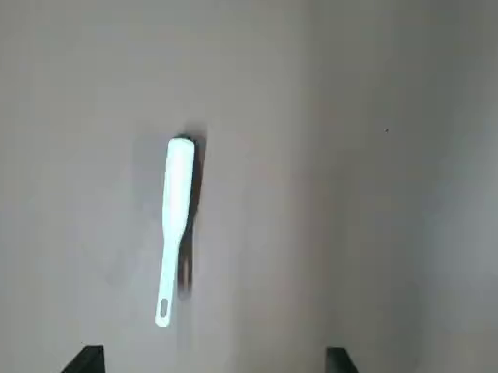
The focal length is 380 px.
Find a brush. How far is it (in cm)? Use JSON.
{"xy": [173, 227], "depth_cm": 56.8}
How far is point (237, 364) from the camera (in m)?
0.653
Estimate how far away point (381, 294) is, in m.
0.626
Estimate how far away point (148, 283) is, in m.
0.633
